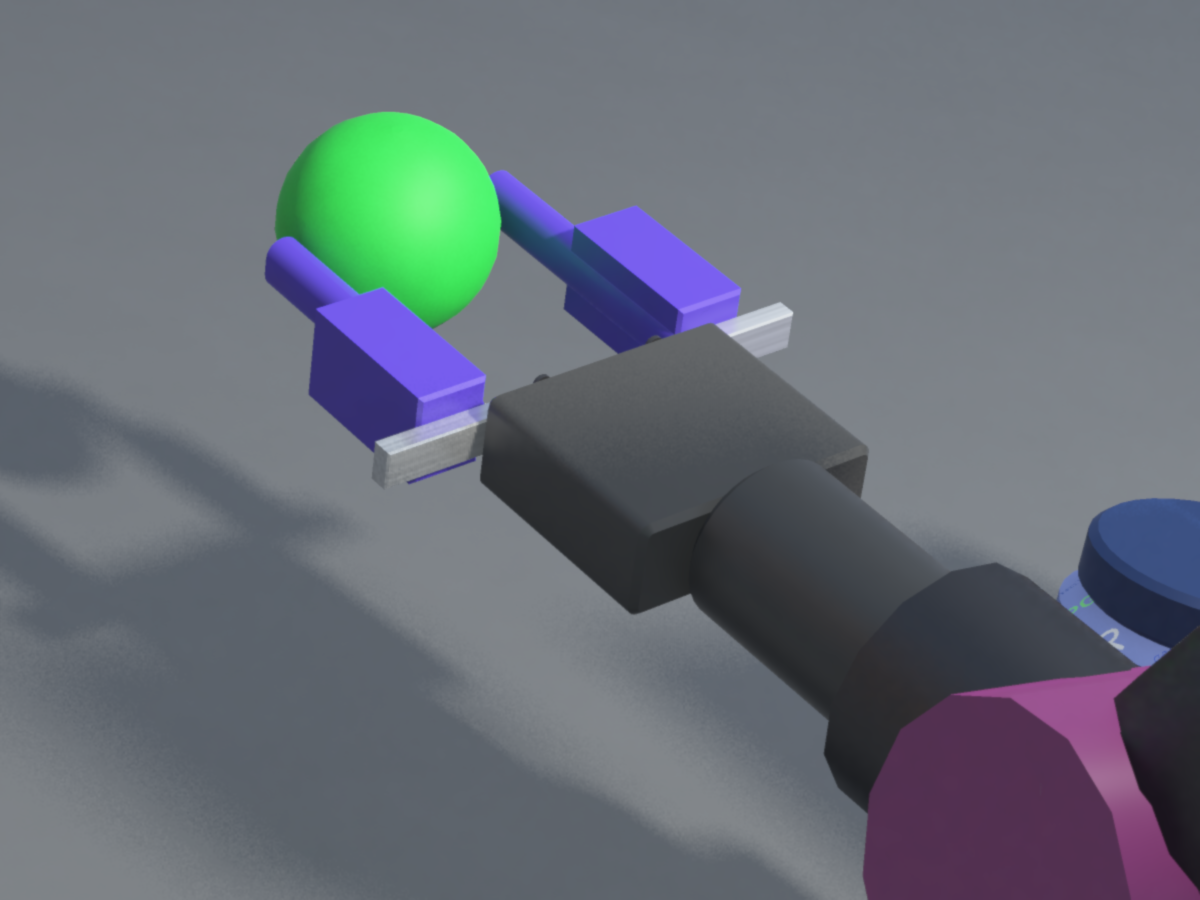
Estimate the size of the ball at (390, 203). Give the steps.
Physical span: about 5.5 cm
Endpoints: (306, 148), (490, 269)
Span in the image = sqrt((490 - 306)^2 + (269 - 148)^2) = 220 px
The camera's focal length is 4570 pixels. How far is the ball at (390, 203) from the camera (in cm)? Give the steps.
Distance from the camera = focal length * physical span / span in the image = 4570 * 5.5 / 220 = 114.2 cm
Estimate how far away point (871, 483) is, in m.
1.397
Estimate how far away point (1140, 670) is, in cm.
98.5
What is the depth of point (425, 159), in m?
1.130
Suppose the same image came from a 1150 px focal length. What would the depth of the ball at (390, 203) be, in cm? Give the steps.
Distance from the camera = focal length * physical span / span in the image = 1150 * 5.5 / 220 = 28.8 cm
